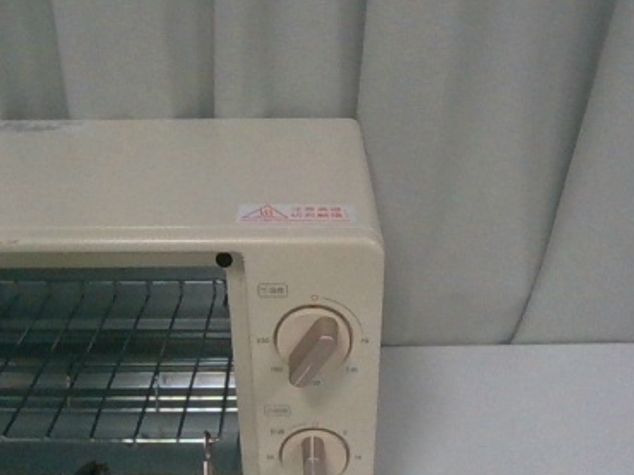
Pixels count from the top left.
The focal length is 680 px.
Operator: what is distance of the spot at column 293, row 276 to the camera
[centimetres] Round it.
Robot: 31
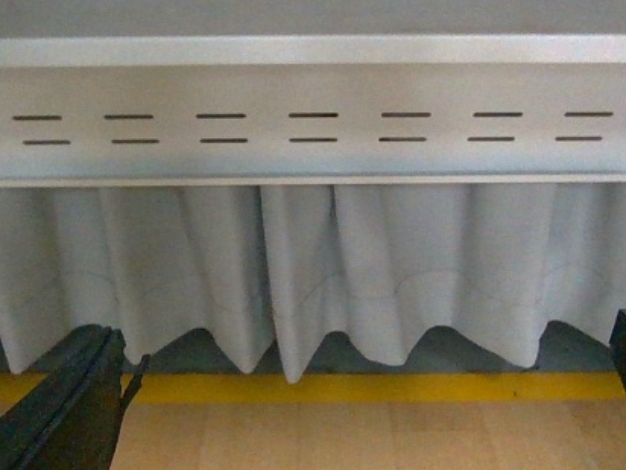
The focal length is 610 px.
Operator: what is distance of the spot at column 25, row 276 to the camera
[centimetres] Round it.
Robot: 74
